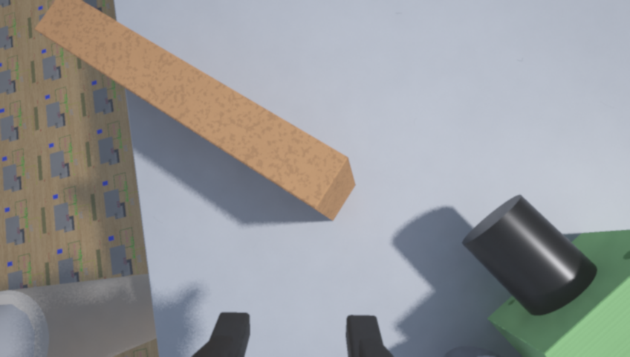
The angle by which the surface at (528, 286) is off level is 45°.
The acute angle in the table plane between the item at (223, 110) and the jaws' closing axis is 32°.
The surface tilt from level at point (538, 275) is 23°.
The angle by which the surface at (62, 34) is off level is 0°.
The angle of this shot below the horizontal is 77°.
